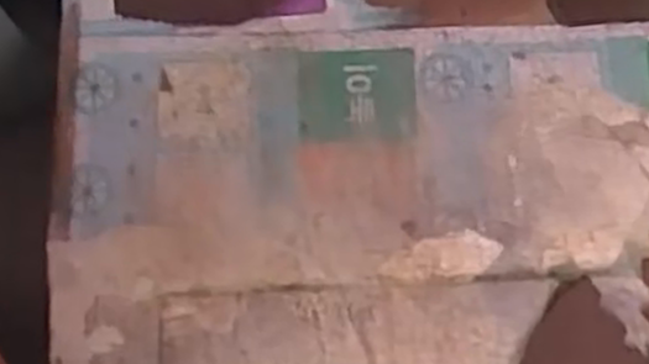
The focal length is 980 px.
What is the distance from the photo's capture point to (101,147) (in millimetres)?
703

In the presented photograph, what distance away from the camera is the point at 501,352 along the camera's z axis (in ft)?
2.108

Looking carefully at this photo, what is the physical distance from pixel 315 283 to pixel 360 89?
0.146 meters

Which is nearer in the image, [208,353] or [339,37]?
[208,353]

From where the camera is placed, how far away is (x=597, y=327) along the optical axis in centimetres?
64.4

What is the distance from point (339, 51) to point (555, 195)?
188 millimetres

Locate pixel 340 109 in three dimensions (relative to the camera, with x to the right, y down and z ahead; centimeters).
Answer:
(1.2, -5.3, 70.7)

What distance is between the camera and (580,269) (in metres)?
0.659

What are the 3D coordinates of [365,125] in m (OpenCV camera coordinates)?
(0.029, -0.041, 0.704)

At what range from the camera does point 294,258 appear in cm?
67.9

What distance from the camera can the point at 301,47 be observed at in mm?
722

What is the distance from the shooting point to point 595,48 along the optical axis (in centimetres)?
70.5

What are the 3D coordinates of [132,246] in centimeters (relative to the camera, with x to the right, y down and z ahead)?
(-13.0, 4.3, 67.5)

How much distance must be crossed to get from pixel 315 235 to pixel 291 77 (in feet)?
0.396

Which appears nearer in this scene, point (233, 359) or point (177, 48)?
point (233, 359)

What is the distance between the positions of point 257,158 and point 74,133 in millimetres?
133

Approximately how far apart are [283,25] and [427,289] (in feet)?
0.731

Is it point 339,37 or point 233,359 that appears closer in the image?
point 233,359

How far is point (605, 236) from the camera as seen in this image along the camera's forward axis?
2.195ft

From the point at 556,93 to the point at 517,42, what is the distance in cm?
4.7

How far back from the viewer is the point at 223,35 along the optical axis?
723 mm
